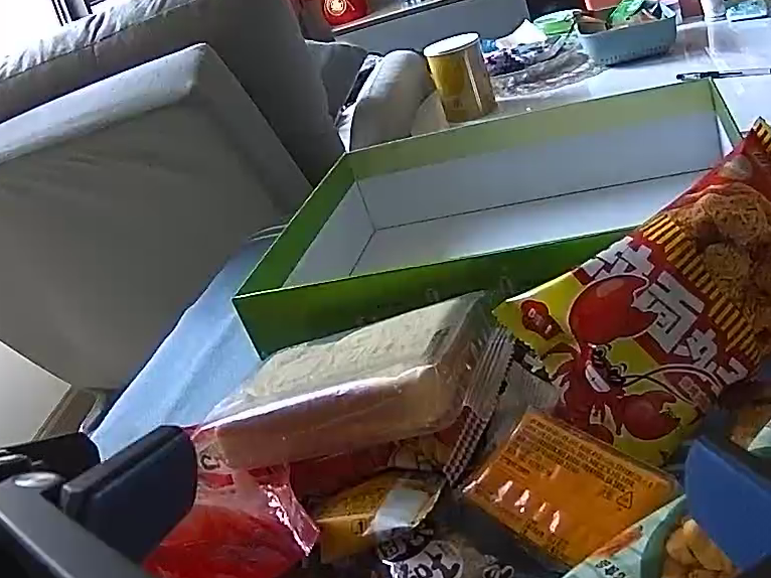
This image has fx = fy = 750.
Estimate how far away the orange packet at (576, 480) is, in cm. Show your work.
Physical size ≈ 4.3 cm
Endpoints: (535, 550), (600, 443)
Size in the image = √((600 - 535)² + (550 - 443)²) = 125 px
Depth = focal length · physical size / size in the image = 750 · 4.3 / 125 = 25.8 cm
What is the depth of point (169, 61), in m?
0.65
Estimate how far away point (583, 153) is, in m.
0.52
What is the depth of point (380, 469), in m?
0.31
